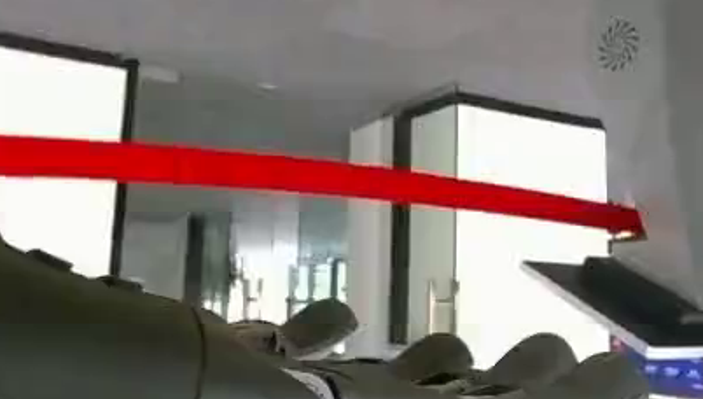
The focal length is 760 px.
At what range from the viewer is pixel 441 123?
11.478 feet

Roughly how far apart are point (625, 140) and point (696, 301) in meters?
0.304

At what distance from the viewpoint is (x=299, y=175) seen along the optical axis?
3.360 ft

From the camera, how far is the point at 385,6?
246.6 cm

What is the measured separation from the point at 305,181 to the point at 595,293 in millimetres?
497

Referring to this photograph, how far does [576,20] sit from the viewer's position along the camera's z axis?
250.5 cm

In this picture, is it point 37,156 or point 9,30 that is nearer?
point 37,156

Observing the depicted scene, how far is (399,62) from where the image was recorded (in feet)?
9.923

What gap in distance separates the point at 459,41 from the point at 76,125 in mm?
1504

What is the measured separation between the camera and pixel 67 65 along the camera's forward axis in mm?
3028

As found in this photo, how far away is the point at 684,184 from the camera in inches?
46.49

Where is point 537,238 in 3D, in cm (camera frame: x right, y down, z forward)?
(88.1, 18.5, 350.8)

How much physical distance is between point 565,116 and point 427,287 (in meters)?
1.105

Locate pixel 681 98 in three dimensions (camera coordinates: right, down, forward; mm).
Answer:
(553, -168, 1209)

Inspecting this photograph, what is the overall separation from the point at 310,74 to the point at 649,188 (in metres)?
2.200

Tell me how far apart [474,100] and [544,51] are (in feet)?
2.146

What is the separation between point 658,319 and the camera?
1.104m

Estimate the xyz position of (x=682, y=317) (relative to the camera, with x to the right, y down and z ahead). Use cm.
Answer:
(50.3, 18.0, 110.9)

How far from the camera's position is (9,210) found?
2.734m
